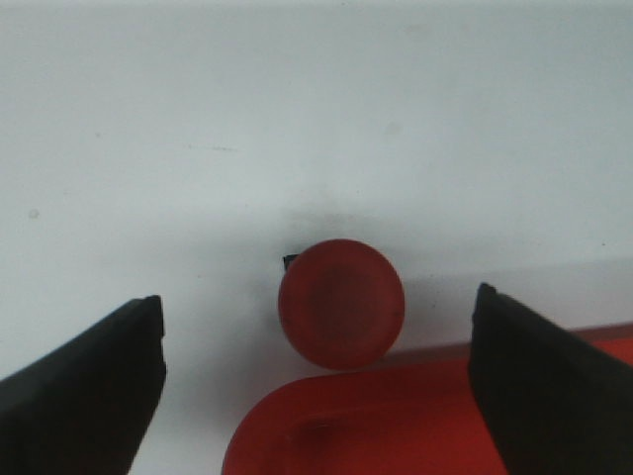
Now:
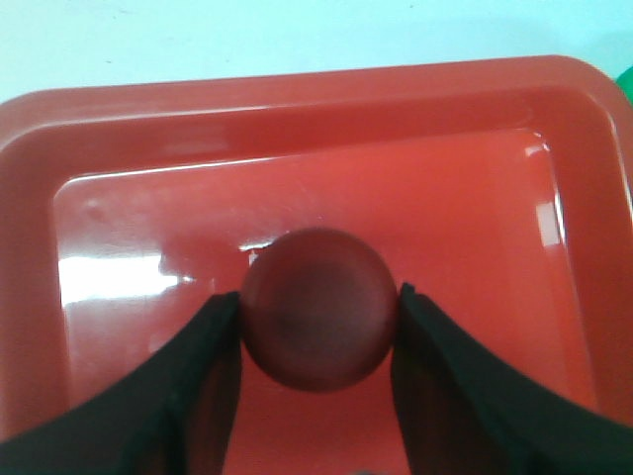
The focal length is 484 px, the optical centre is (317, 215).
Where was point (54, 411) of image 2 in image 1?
out of view
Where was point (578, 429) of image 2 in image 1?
on the gripper
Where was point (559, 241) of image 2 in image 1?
out of view
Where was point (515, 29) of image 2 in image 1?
out of view
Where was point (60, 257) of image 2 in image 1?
out of view
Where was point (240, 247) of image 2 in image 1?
out of view
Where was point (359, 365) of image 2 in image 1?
moved
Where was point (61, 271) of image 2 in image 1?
out of view
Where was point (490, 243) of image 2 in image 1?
out of view
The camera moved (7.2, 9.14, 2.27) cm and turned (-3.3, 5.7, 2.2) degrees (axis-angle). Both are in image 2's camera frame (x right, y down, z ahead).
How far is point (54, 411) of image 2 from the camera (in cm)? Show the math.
Same point in image 1: out of view, so can't triangulate
Depth by eye ≈ 17.4 cm
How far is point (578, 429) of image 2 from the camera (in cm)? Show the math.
Same point in image 1: it moves with the camera, so can't triangulate
Depth by eye ≈ 6.4 cm
